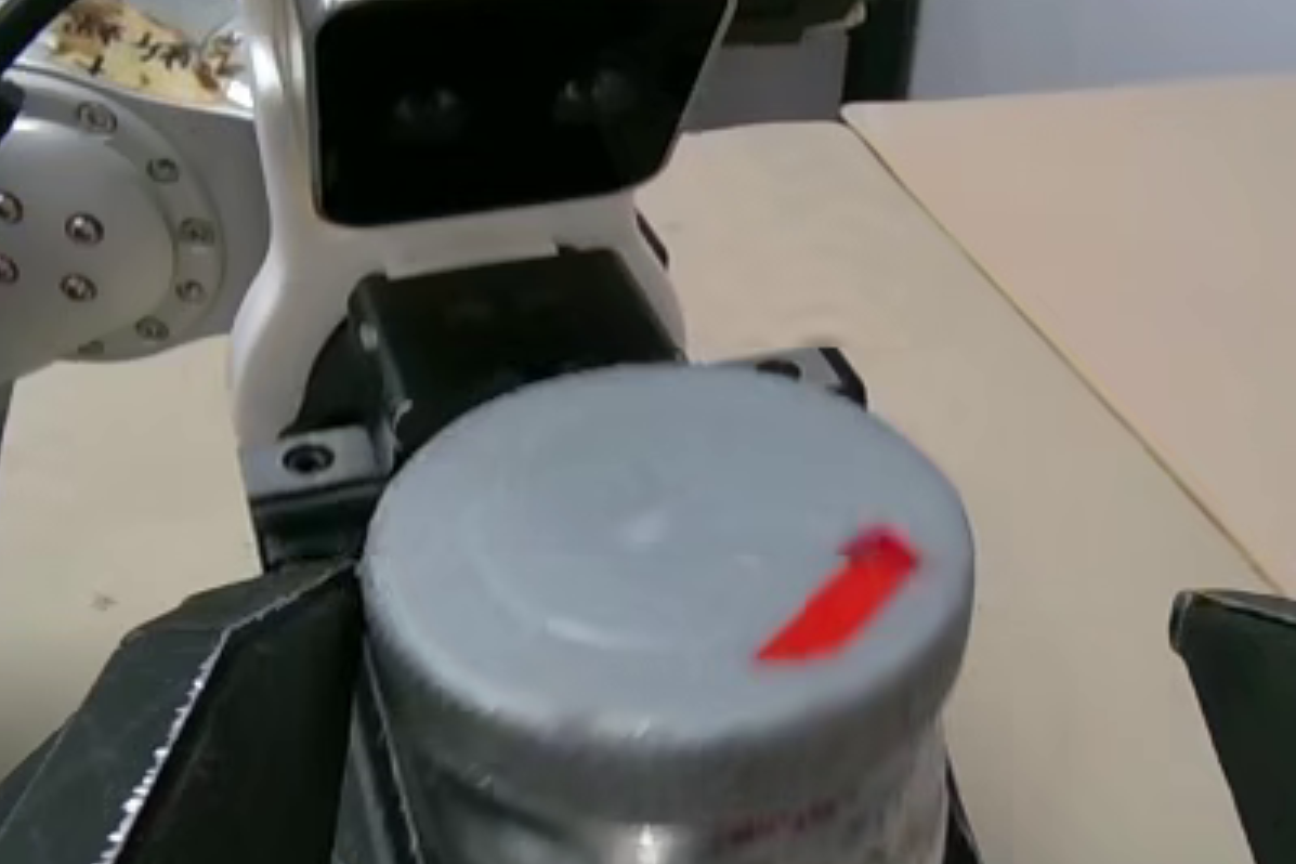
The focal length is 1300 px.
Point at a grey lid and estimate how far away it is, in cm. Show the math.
Pixel: (589, 560)
Edge pixels: (368, 594), (969, 594)
Size in pixels = 969 - 368 = 601 px
Real size: about 4.3 cm
Distance = focal length * real size / size in pixels = 1300 * 4.3 / 601 = 9.3 cm
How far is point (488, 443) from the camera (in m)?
0.107
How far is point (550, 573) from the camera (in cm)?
9.3
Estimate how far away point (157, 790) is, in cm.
6.4
